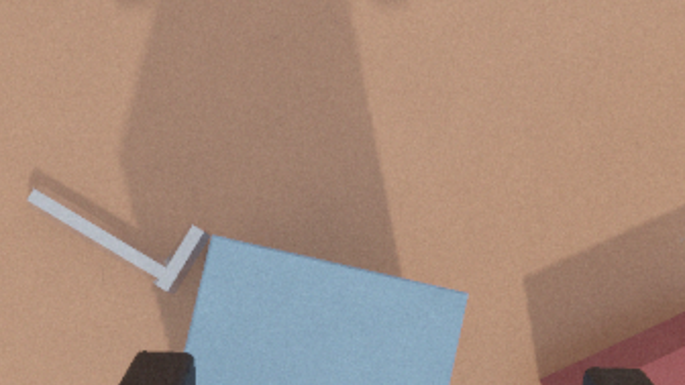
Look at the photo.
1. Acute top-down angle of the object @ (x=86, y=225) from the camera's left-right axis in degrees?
31
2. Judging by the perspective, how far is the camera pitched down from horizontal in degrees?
82
